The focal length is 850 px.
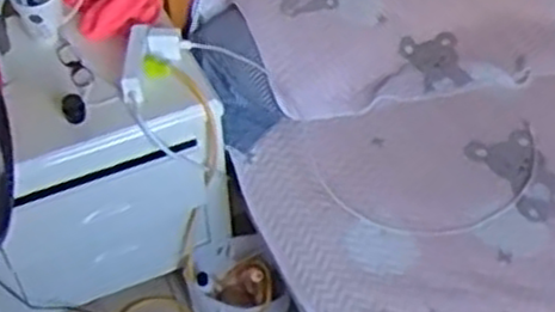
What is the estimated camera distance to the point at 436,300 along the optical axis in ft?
4.211

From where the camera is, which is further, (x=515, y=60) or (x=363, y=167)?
(x=515, y=60)

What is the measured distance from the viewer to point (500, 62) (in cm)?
160.1

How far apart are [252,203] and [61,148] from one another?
1.063 ft

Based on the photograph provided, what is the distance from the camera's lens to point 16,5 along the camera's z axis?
1.488 meters

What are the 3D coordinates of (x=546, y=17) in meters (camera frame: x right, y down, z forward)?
(0.505, -0.260, 1.627)

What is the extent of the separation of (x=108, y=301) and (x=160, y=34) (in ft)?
1.785

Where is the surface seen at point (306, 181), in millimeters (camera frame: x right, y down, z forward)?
(47, 42, 1418)

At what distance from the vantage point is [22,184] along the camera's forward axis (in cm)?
137.9

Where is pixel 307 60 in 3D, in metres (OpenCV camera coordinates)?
(0.054, -0.172, 1.550)

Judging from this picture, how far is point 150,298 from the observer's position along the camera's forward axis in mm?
1681

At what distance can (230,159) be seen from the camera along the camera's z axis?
1.486 m

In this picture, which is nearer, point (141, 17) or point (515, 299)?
point (515, 299)

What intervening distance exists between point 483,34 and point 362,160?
38.0cm

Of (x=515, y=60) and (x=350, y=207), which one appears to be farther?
(x=515, y=60)

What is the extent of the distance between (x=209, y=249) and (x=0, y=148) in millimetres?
587

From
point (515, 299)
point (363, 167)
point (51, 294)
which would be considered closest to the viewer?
point (515, 299)

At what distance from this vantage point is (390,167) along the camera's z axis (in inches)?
56.64

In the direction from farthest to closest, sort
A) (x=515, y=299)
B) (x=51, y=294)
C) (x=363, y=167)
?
(x=51, y=294)
(x=363, y=167)
(x=515, y=299)

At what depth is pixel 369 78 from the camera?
157.8 centimetres

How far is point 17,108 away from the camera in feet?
4.749

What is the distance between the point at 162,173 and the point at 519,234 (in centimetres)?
60.1

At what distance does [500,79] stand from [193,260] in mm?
669
